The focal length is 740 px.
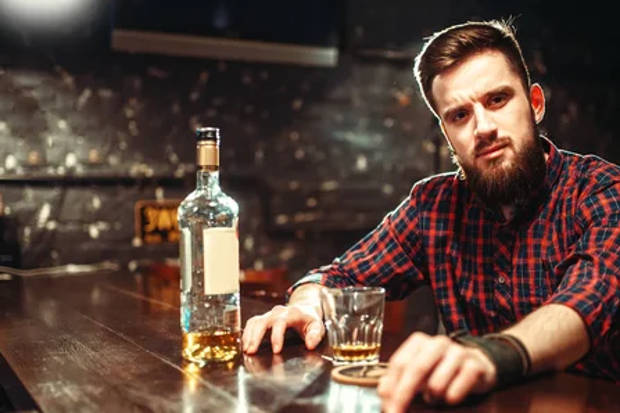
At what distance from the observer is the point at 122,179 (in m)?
3.46

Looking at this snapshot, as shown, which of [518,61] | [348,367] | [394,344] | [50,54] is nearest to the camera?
[348,367]

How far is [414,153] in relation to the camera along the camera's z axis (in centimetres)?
409

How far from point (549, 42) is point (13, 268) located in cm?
331

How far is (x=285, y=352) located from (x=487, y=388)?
0.42m

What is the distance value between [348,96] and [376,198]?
0.57m

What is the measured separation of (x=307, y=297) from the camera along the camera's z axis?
1494mm

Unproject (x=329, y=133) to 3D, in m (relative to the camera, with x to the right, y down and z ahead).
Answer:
(0.10, -0.38, 3.90)

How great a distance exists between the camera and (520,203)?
1.62 meters

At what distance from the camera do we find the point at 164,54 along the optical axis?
3538mm

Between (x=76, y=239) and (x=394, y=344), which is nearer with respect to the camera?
(x=394, y=344)

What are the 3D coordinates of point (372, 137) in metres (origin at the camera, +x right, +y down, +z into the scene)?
(0.34, -0.37, 4.00)

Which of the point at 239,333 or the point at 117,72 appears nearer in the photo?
the point at 239,333

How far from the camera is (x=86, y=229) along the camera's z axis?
3.42 meters

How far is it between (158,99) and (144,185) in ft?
1.35

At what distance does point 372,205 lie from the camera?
3983 mm

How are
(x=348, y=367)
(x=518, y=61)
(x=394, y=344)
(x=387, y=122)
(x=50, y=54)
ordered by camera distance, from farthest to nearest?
1. (x=387, y=122)
2. (x=50, y=54)
3. (x=518, y=61)
4. (x=394, y=344)
5. (x=348, y=367)

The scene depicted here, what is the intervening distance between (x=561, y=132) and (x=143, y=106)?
2.54 m

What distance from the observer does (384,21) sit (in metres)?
4.04

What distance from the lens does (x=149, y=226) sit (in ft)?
11.6

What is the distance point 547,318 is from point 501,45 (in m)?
0.78

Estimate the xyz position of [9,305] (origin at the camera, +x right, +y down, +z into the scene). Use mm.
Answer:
(-810, 267, 2011)

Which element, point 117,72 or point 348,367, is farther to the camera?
point 117,72
